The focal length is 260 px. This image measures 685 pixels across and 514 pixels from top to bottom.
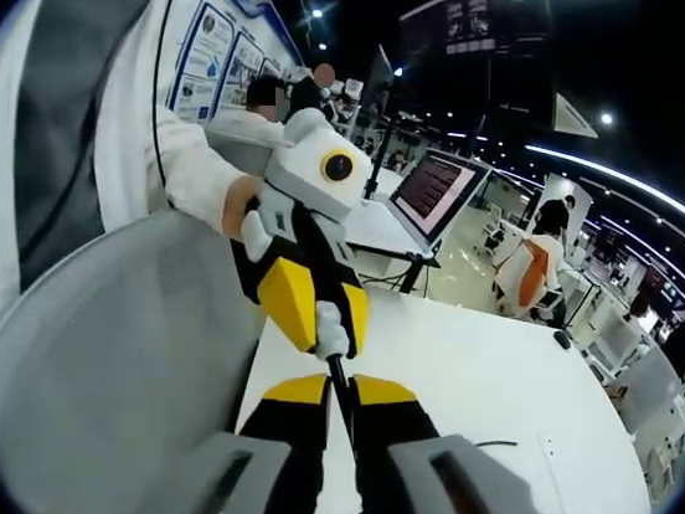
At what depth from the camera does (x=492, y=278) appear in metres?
3.236

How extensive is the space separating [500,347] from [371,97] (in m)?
1.353

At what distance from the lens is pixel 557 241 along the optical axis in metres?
1.926

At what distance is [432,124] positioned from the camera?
13.612 ft

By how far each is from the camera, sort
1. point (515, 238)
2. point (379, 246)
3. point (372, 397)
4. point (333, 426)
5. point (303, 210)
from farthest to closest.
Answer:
point (515, 238) → point (379, 246) → point (333, 426) → point (303, 210) → point (372, 397)

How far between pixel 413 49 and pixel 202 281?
0.842 metres

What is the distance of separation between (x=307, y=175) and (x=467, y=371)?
519mm

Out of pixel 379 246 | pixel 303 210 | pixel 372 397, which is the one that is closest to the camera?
pixel 372 397

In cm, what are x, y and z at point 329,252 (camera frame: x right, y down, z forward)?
(-0.9, -0.3, 17.7)

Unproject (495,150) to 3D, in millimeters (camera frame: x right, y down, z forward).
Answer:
(3329, -2318, 4632)

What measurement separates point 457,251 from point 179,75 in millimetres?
4141

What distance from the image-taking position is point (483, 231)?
4180 mm

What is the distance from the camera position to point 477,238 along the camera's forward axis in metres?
4.351

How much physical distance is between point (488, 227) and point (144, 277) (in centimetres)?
478.4

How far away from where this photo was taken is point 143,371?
17.8 centimetres

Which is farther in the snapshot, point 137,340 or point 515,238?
point 515,238

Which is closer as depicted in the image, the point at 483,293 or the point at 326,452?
the point at 326,452

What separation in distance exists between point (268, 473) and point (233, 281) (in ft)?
1.104

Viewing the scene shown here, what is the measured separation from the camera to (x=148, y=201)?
0.686ft

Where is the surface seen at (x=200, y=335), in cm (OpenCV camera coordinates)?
(-17.2, 9.5, 27.2)

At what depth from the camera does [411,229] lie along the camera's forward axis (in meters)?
0.656

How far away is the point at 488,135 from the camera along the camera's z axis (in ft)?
14.937
